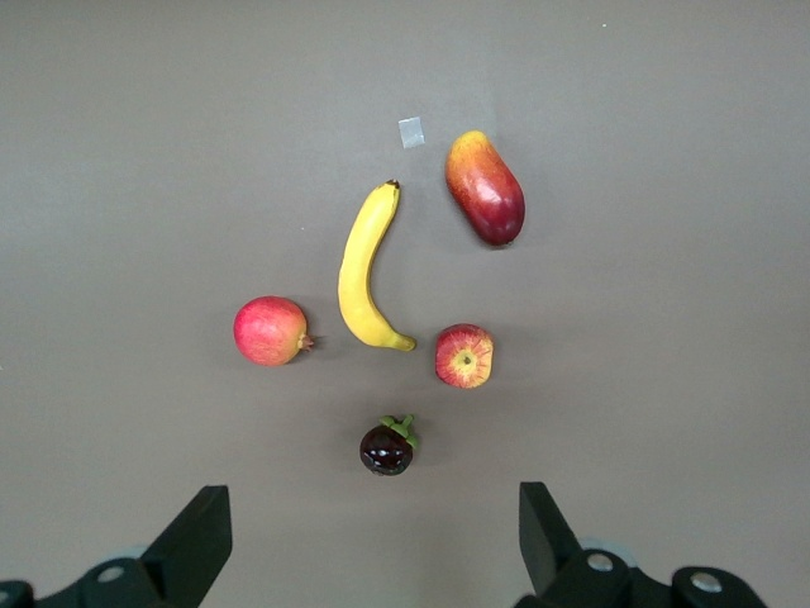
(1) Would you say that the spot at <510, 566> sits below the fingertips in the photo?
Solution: yes
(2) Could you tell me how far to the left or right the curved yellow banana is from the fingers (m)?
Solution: 0.040 metres left
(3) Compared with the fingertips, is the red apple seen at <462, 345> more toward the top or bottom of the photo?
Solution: top
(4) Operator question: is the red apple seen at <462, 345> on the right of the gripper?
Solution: yes
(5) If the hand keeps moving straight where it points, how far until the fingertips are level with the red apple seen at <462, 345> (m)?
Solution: ~0.349 metres
